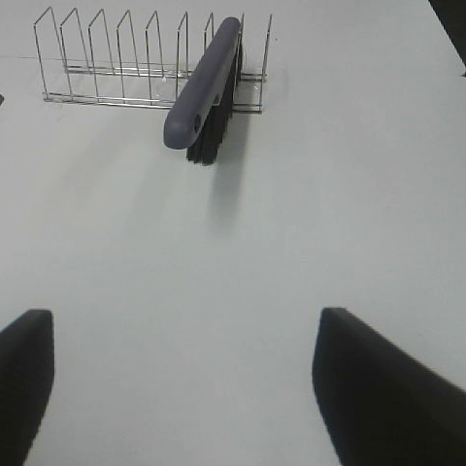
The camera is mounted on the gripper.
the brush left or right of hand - Right.
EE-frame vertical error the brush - 2.2 centimetres up.
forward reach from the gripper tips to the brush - 37.3 centimetres.
